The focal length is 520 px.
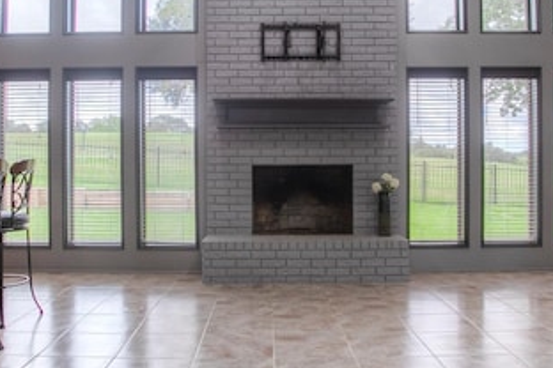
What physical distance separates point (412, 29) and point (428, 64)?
1.37 feet

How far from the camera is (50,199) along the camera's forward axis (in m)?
5.34

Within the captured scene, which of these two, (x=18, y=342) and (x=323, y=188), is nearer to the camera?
(x=18, y=342)

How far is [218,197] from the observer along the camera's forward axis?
5.31 meters

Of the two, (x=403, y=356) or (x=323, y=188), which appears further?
(x=323, y=188)

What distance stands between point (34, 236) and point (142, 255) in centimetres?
117

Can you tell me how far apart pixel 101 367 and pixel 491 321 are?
260cm

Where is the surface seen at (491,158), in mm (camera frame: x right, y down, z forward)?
(2258, -281, 5588)

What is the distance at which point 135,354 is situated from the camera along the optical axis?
303 centimetres

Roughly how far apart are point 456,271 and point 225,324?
2.87 m

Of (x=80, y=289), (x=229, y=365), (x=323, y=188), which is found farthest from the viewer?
(x=323, y=188)

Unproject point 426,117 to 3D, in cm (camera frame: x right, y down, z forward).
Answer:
(157, -71, 554)

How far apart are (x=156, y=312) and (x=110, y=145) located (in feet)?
7.11

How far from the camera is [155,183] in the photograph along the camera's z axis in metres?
5.44

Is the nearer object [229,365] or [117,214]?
[229,365]

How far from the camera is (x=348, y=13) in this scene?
524 centimetres

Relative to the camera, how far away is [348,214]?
5419 mm

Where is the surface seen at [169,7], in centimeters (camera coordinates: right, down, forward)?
(-113, -186, 537)

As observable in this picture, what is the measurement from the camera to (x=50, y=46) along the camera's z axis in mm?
5284

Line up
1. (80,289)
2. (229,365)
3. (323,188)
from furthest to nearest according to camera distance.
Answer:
(323,188) > (80,289) > (229,365)

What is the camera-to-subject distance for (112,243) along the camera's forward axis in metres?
5.41

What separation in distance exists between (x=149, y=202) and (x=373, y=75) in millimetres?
2646

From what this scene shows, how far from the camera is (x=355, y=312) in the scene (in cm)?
397
